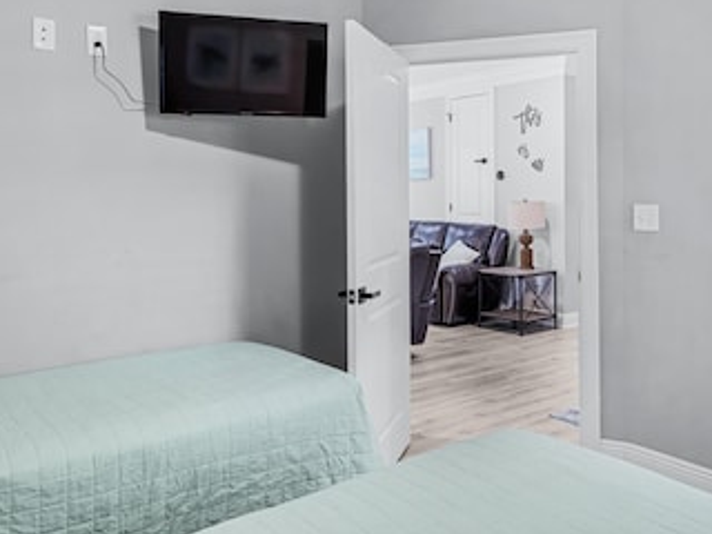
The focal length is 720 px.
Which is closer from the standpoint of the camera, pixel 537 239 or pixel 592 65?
pixel 592 65

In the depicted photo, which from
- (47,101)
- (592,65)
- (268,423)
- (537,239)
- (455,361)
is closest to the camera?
(268,423)

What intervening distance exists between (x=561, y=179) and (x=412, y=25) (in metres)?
3.50

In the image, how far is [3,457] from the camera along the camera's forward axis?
1.86 meters

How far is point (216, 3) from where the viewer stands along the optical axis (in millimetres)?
3120

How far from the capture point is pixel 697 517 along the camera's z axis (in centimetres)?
147

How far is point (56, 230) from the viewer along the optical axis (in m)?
2.77

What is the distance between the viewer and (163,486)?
202 centimetres

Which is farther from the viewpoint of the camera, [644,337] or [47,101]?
[644,337]

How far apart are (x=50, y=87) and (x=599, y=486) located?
2.33 m

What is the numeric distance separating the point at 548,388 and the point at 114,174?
3.06 meters

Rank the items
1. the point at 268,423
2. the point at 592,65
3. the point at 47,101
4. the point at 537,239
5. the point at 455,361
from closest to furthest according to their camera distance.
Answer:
the point at 268,423 < the point at 47,101 < the point at 592,65 < the point at 455,361 < the point at 537,239

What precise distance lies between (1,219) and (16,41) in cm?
66

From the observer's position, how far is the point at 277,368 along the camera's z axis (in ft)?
8.66

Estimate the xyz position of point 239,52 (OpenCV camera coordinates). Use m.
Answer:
(-0.50, -0.92, 3.02)

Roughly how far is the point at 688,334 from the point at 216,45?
2.34 meters

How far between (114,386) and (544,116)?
17.5 ft

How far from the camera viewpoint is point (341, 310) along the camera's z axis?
369 cm

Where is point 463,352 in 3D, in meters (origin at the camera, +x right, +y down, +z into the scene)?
(0.85, 0.66, 5.65)

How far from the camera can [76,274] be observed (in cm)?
283

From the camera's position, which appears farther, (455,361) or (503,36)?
(455,361)

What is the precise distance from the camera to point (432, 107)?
7896 millimetres

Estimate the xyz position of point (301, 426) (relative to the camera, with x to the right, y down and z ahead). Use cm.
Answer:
(-17, 49, 230)
